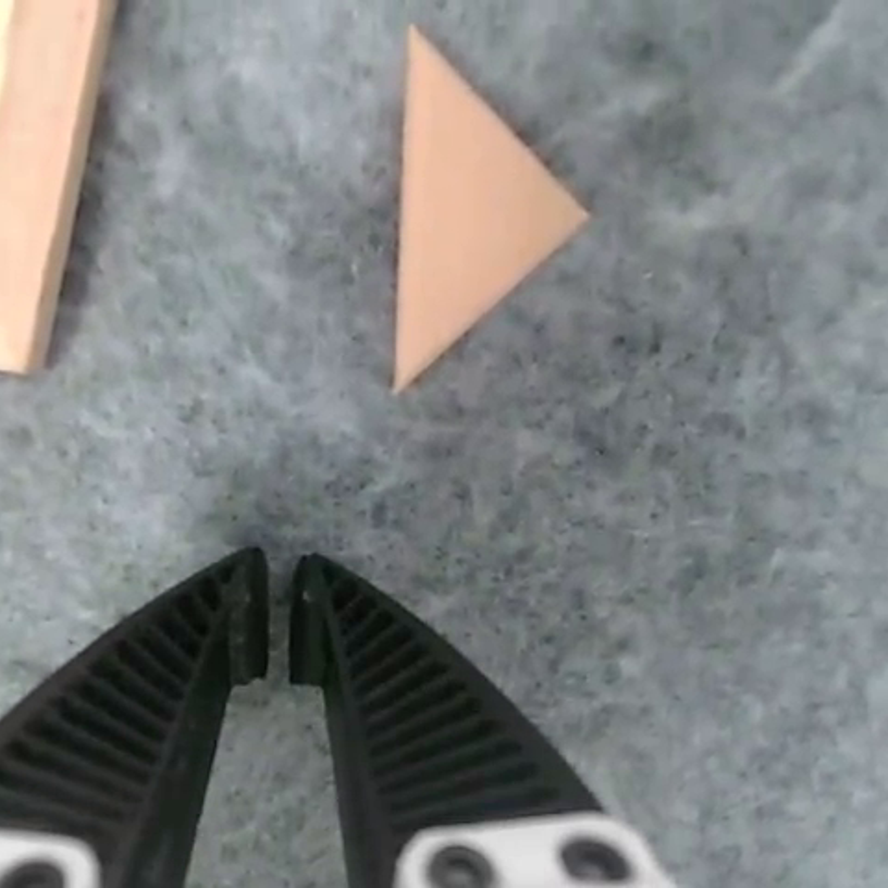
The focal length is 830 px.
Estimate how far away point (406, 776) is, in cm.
8.6
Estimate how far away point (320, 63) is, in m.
0.117
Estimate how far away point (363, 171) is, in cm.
11.9
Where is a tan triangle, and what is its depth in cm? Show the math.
Position in the image: (463, 206)
Endpoints: (401, 208), (588, 216)
Size in pixels = √((588 - 401)² + (216 - 208)²) = 187 px
Actual size ≈ 2.5 cm
Depth = focal length · actual size / size in pixels = 830 · 2.5 / 187 = 11.1 cm
